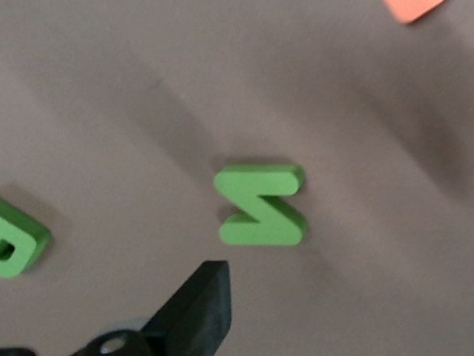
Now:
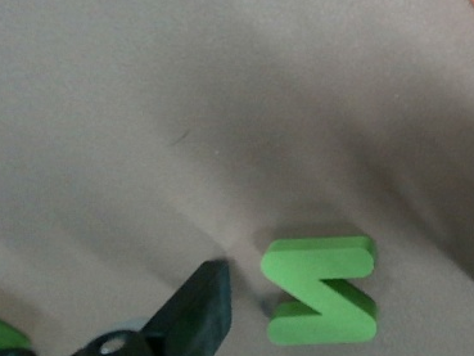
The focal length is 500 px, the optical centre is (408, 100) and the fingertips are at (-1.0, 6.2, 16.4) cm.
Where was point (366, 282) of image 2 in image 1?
[293, 198]
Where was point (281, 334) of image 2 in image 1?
[229, 236]
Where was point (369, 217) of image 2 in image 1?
[298, 150]
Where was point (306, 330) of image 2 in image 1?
[248, 234]
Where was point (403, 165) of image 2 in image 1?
[324, 111]
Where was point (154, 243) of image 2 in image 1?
[138, 163]
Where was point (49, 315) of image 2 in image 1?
[63, 213]
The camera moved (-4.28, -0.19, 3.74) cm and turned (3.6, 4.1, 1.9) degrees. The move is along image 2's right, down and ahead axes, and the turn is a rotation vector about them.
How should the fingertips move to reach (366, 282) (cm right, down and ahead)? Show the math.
In image 1: (293, 198)
Lens distortion: small
Without the rotation = (293, 198) rotated by (-3.6, -4.1, -1.9) degrees = (257, 238)
Shift in x = 257 - 366 = -109 px
Pixels from centre = 257 - 408 = -151 px
Depth = (focal length × move right - pixels from centre × move ahead) / shift = (500 × (-4.28) - (-151) × 3.74) / (-109) = (-2140 - (-564.74)) / (-109) = -1575.26 / (-109) = 14.5 cm
Right of the camera = (x - centre x) × depth / focal length = (366 - 408) × 14.5 / 500 = -1.2 cm
Down from the camera = (y - centre y) × depth / focal length = (282 - 100) × 14.5 / 500 = 5.3 cm
From the fingertips = (right, down, depth) - fingertips = (-1.2, 5.3, 14.5) - (-1.0, 6.2, 16.4) = (-0.2, -0.9, -1.9) cm
Would closing now pinch that exact spot? maybe
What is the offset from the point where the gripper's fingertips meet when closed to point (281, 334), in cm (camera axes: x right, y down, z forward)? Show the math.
In image 1: (229, 236)
Lens distortion: small
Without the rotation = (229, 236) rotated by (-3.6, -4.1, -1.9) degrees = (189, 282)
Shift in x = 189 - 281 = -92 px
Pixels from centre = 189 - 408 = -219 px
Depth = (focal length × move right - pixels from centre × move ahead) / shift = (500 × (-4.28) - (-219) × 3.74) / (-92) = (-2140 - (-819.06)) / (-92) = -1320.94 / (-92) = 14.4 cm
Right of the camera = (x - centre x) × depth / focal length = (281 - 408) × 14.4 / 500 = -3.7 cm
Down from the camera = (y - centre y) × depth / focal length = (334 - 100) × 14.4 / 500 = 6.7 cm
From the fingertips = (right, down, depth) - fingertips = (-3.7, 6.7, 14.4) - (-1.0, 6.2, 16.4) = (-2.7, 0.5, -2.0) cm
Would closing now pinch that exact spot? maybe
